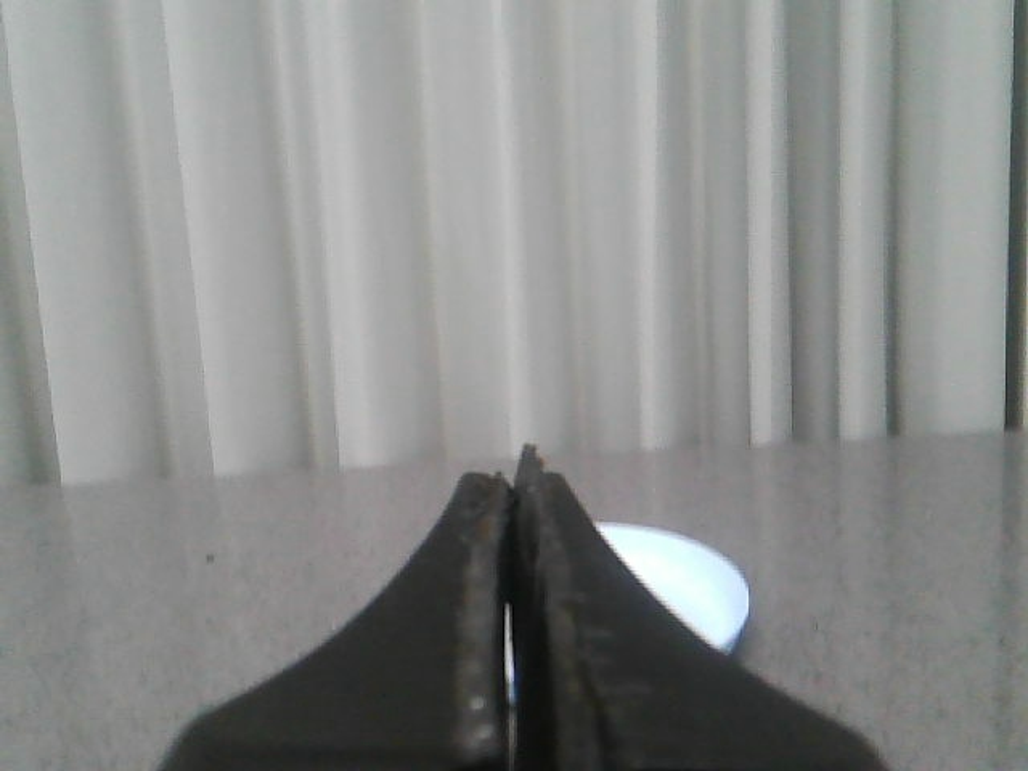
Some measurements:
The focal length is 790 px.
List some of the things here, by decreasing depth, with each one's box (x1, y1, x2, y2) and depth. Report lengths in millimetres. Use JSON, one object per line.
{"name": "white curtain", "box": [0, 0, 1025, 482], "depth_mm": 746}
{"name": "white plate", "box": [598, 522, 750, 652], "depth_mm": 464}

